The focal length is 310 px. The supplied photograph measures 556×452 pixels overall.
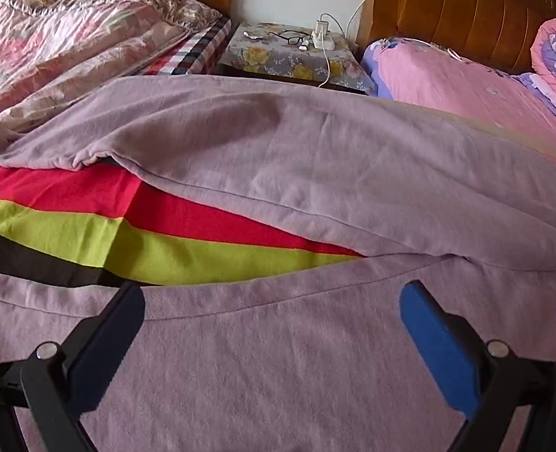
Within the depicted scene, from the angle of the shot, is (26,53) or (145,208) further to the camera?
(26,53)

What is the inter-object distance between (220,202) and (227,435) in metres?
0.171

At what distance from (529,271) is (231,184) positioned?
0.296 metres

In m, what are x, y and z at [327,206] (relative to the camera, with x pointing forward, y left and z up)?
(0.231, -0.038, 0.015)

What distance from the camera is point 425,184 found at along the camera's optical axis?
0.271m

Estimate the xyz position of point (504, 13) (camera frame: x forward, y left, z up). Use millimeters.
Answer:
(886, -1080, 956)

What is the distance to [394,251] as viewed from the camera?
0.743 ft

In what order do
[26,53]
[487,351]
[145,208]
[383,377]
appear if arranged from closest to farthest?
[487,351] → [383,377] → [145,208] → [26,53]

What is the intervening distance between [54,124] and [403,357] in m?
0.451

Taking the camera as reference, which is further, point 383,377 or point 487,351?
point 383,377

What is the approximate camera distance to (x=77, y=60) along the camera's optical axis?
2.187 feet

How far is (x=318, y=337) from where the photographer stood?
18.9cm

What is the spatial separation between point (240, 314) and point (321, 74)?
103.9cm

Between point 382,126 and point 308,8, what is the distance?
3.921ft

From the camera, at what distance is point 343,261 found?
0.752 feet

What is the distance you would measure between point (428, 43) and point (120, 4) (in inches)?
50.64

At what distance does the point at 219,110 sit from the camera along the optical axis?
29.5cm

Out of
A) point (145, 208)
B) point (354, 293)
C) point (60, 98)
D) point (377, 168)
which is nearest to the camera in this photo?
point (354, 293)

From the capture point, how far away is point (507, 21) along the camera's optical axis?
2.983ft

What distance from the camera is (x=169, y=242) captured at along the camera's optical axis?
0.223 m

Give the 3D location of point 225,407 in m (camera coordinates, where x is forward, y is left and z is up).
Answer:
(0.158, 0.030, -0.107)

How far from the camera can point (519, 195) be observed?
294 millimetres

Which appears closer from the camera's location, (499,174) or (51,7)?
(499,174)
